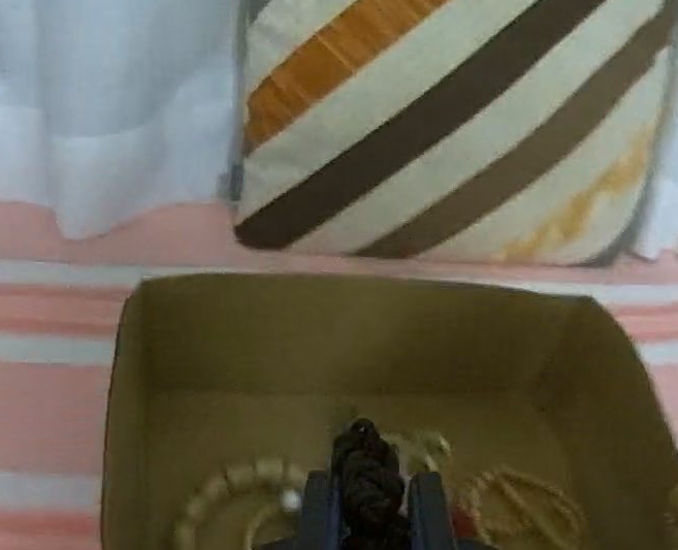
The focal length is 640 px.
Order the surface at (31,22) and the surface at (182,102) by distance to the camera: which is closest?
The surface at (31,22).
Is it the surface at (488,94) or the surface at (311,368) that's closer to the camera?
The surface at (311,368).
The surface at (60,535) is how far from the camera?
11.8 inches.
